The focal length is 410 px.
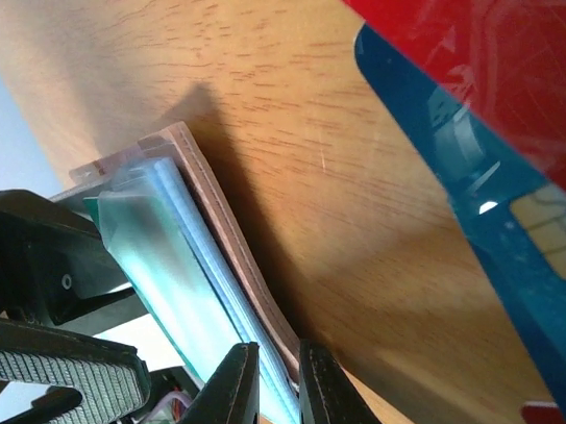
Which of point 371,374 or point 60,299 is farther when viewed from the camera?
point 60,299

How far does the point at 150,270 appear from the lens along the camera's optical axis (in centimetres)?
12.4

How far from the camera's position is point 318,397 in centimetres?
6.9

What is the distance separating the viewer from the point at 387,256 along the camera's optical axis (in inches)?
2.44

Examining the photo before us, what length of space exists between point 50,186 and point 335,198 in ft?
2.236

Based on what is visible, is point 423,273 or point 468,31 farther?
point 423,273

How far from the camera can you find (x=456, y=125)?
0.130 feet

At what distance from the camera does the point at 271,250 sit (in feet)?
0.314

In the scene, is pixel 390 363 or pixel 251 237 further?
pixel 251 237

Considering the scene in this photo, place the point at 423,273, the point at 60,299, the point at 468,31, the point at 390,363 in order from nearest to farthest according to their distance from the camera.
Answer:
the point at 468,31
the point at 423,273
the point at 390,363
the point at 60,299

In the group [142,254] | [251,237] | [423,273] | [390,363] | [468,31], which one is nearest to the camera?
[468,31]

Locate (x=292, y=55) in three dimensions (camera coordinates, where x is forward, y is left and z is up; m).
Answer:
(0.056, -0.001, 0.021)

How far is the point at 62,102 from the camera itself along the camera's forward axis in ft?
0.752

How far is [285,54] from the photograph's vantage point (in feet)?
0.189

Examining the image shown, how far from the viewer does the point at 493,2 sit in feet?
0.104

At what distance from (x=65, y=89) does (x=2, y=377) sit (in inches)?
5.95

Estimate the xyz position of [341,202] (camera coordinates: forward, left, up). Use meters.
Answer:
(0.064, -0.009, 0.001)

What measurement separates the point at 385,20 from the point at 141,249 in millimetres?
100

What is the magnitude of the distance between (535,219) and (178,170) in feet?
0.245

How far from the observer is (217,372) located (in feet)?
0.248

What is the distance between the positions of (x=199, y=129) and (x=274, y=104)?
0.111 ft

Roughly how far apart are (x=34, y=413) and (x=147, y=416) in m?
0.391

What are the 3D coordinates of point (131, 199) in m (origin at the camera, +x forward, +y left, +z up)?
(0.105, 0.039, 0.003)
